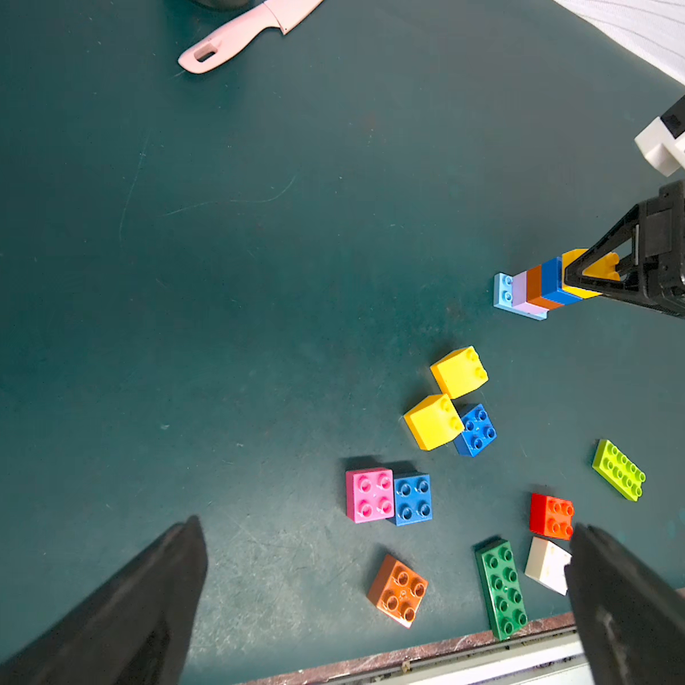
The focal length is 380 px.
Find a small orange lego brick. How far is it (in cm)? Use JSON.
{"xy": [399, 588], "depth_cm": 27.7}
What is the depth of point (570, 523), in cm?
35.2
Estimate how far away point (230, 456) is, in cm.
26.0
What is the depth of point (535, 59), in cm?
46.7
